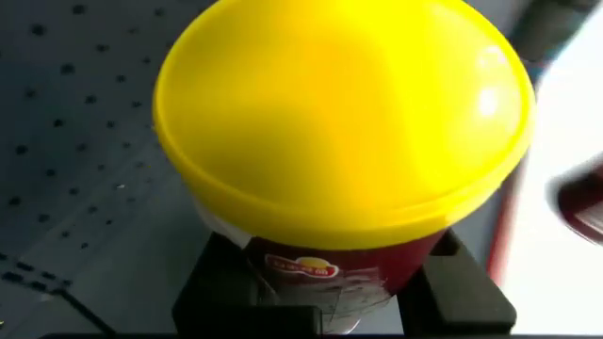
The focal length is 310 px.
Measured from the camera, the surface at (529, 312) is 9.6 inches away.
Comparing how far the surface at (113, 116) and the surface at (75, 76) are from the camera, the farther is the surface at (113, 116).
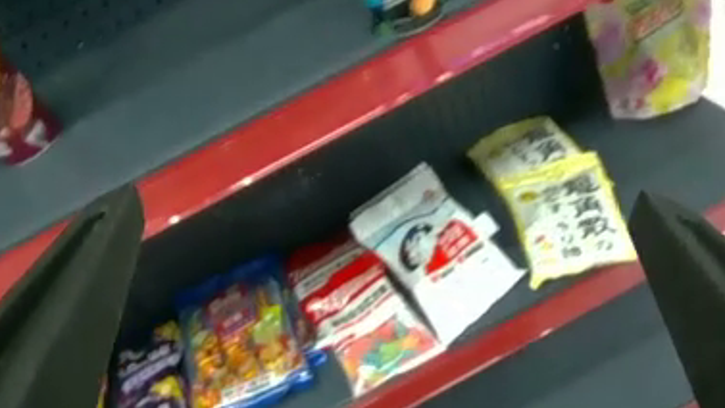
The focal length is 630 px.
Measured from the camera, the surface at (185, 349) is 34.4 inches away.
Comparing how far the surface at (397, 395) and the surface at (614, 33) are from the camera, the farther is the surface at (614, 33).
